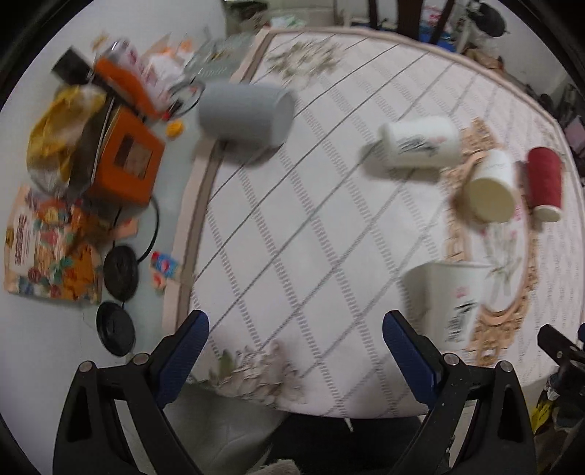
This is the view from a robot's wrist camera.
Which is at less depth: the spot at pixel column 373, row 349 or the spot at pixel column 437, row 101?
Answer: the spot at pixel column 373, row 349
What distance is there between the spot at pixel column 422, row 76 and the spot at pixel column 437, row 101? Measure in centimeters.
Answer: 7.0 centimetres
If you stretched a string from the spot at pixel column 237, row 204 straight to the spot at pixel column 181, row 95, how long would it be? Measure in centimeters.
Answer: 29.0 centimetres
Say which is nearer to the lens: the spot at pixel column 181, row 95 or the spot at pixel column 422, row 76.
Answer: the spot at pixel column 422, row 76
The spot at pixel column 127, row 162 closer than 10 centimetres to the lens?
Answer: no
